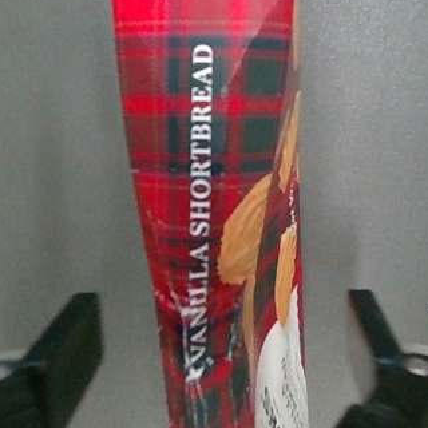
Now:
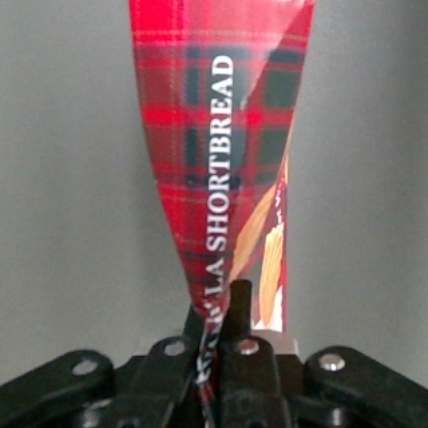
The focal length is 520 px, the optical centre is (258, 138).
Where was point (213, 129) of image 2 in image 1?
moved
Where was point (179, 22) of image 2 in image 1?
moved
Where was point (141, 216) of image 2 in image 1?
[121, 316]
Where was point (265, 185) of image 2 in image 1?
moved
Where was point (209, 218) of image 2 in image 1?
moved
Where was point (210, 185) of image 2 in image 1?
moved
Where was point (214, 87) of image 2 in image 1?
moved
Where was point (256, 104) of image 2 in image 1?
moved
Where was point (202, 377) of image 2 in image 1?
on the gripper
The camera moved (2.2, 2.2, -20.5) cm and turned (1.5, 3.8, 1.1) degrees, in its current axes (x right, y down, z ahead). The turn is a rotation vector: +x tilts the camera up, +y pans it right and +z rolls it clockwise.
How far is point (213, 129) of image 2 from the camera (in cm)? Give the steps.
Same point in image 1: it moved, so can't triangulate
Estimated depth ≈ 10.6 cm
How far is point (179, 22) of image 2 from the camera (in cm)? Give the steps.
Same point in image 1: it moved, so can't triangulate
Estimated depth ≈ 10.2 cm
